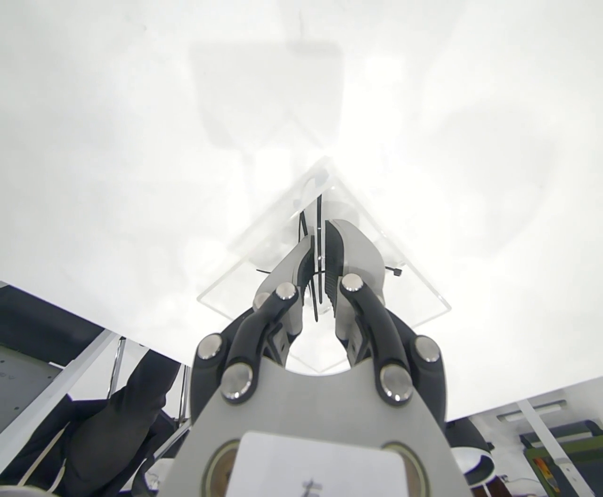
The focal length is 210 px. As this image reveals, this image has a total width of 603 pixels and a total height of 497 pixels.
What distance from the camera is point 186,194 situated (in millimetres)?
122

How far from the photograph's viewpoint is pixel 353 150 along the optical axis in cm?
10.8

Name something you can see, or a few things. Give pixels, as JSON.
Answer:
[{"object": "zip tie", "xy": [318, 206]}]

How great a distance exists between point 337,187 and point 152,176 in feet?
0.339

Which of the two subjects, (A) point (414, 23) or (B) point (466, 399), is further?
(B) point (466, 399)

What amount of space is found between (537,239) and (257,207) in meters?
0.175

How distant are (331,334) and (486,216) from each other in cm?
14.7

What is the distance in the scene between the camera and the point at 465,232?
130 millimetres

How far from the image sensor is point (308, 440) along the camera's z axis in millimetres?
46

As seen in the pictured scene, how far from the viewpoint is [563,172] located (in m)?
0.111

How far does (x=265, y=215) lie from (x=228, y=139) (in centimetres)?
4.5

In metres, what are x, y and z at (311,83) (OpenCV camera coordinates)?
(-0.004, -0.067, 0.094)

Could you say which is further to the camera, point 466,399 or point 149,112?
point 466,399

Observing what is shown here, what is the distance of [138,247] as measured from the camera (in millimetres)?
142

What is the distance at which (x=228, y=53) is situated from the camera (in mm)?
90

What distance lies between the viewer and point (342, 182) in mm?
116

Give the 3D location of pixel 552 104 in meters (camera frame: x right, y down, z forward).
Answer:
(0.107, -0.059, 0.096)

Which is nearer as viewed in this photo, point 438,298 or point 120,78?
point 120,78
